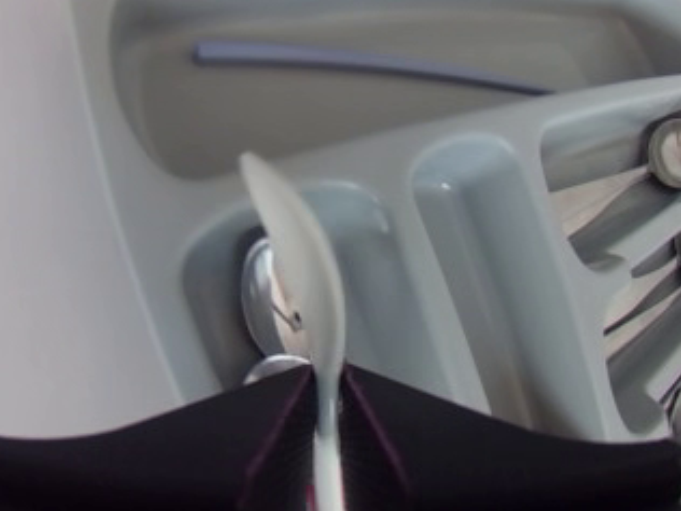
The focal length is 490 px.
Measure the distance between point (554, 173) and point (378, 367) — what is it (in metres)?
0.13

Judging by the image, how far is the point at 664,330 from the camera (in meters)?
0.22

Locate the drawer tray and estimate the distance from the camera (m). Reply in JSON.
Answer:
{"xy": [128, 141], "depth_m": 0.114}

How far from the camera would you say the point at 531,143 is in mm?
149

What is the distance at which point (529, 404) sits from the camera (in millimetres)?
167

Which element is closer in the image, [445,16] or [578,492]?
[578,492]

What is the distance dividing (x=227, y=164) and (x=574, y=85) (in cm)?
19.9

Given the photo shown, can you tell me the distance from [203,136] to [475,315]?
0.367 ft

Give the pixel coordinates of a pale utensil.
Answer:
(304, 270)

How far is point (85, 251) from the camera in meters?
0.14

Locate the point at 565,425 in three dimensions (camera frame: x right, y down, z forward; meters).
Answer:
(0.081, 0.061, 0.155)

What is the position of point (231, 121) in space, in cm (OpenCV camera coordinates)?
(-3.7, -4.5, 16.0)

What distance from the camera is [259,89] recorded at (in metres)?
0.17

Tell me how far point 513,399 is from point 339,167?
0.355 ft

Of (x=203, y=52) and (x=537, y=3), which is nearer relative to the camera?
(x=203, y=52)

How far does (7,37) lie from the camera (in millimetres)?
134

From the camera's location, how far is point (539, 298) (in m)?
0.15

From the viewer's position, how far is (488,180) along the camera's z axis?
0.15 metres

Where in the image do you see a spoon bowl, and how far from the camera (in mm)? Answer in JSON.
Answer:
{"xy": [261, 292], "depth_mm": 136}

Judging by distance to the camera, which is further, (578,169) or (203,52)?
(578,169)
